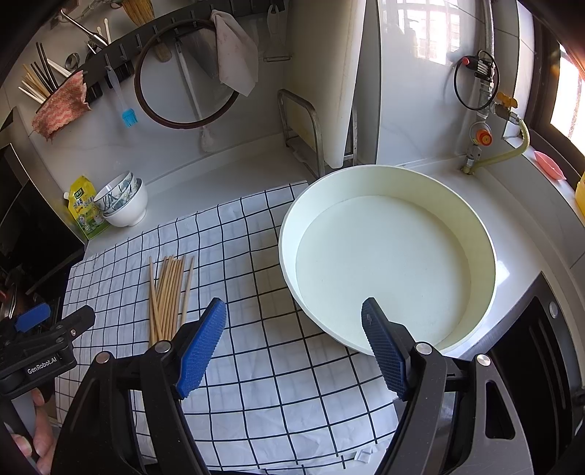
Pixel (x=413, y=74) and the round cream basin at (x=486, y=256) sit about 299 millimetres from each other.
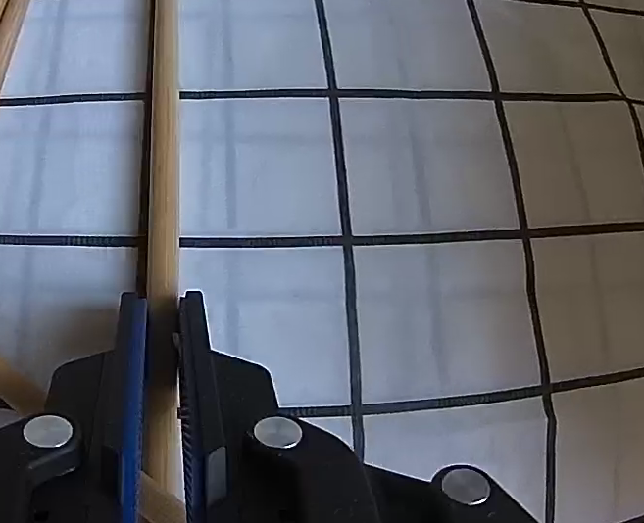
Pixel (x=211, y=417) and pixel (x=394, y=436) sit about 57 millimetres from each other.
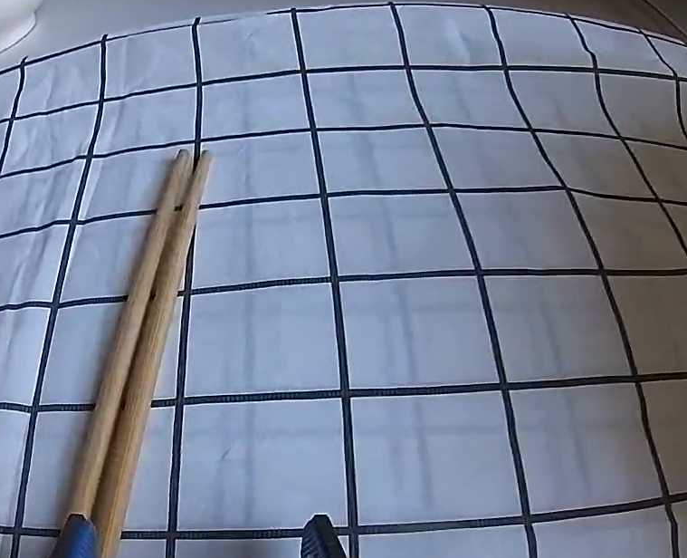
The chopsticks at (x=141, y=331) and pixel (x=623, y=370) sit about 151 millimetres from each other.
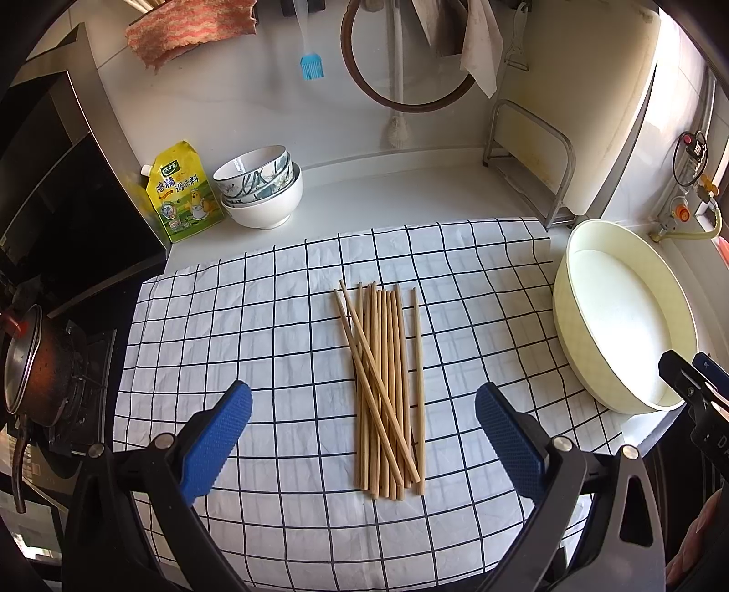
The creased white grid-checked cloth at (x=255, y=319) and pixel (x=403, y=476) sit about 254 millimetres from each other.
